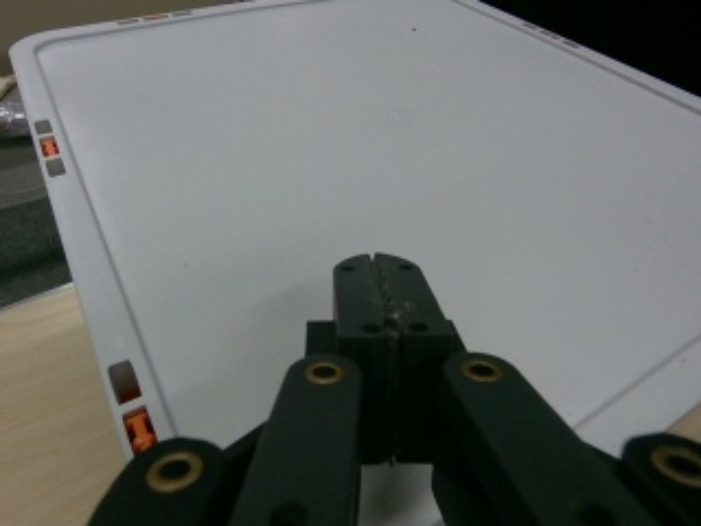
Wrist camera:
From where the picture was taken, the spot at column 355, row 101 is about 18.6 cm away.
Going straight from the spot at column 355, row 101 to the spot at column 340, row 152 covers 3.6 cm.
The spot at column 299, row 237 lies at roughly 11.5 cm from the camera.
